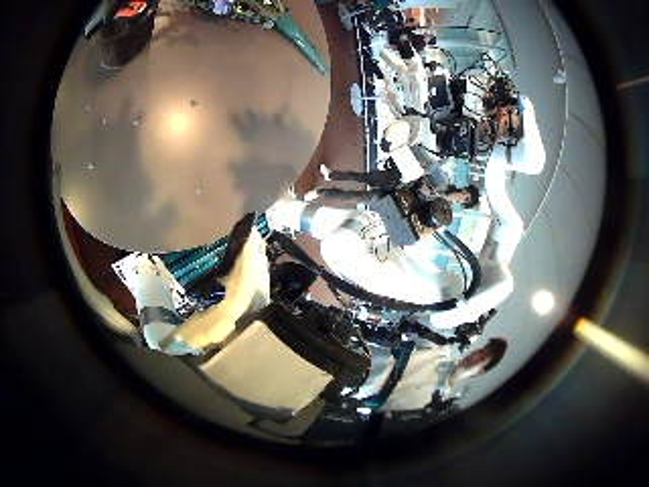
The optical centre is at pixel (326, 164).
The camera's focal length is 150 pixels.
- From where the camera is, is the surface at (x=232, y=161) the more distant one compared to the surface at (x=193, y=114)?
- Yes
- Tell me the distance from the camera to the surface at (x=266, y=45). Answer in a sentence.
- In this image, the depth of the surface at (x=266, y=45) is roughly 305mm.
- Please report the distance between the lens and the surface at (x=335, y=118). Answer in a sentence.
- The camera sees the surface at (x=335, y=118) at a depth of 2183mm.
- 1000mm: is the surface at (x=319, y=78) farther than that from the camera?
- No
- Depth of the surface at (x=311, y=173) from the viewer? Answer in a sentence.
- The surface at (x=311, y=173) sits 1792mm from the camera.
- How far do you reckon the surface at (x=335, y=118) is from the surface at (x=193, y=114)? Answer in a sentence.
- The segment joining the surface at (x=335, y=118) and the surface at (x=193, y=114) has a length of 2093mm.
